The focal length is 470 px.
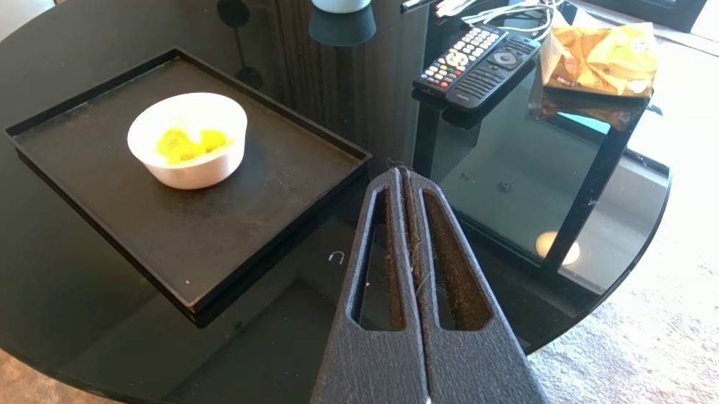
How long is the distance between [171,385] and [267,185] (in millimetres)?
211

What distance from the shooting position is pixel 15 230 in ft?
1.51

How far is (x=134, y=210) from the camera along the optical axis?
1.561ft

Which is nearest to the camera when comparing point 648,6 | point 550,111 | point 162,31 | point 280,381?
point 280,381

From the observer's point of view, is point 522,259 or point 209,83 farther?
point 209,83

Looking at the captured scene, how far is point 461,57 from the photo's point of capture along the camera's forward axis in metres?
0.64

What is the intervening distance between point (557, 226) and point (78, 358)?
44.4 cm

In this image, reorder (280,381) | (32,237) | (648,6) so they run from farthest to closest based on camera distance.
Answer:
1. (648,6)
2. (32,237)
3. (280,381)

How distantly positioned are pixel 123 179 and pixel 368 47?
382 mm

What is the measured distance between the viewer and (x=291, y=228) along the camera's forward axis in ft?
1.47

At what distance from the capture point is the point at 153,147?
1.631ft

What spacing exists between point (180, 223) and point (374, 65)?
351 mm

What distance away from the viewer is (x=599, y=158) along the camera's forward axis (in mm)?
528

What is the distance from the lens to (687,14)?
158.5 cm

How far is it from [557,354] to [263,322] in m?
0.82

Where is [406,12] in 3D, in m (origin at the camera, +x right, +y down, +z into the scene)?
(0.076, -0.306, 0.752)

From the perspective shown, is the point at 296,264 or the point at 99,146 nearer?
the point at 296,264

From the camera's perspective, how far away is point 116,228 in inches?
18.13

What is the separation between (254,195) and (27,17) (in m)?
0.85

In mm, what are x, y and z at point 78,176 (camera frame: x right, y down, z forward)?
(-303, -28, 507)

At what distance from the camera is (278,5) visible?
780mm

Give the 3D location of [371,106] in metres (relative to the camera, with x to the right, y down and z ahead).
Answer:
(0.016, -0.122, 0.595)

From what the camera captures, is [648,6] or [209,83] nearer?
[209,83]
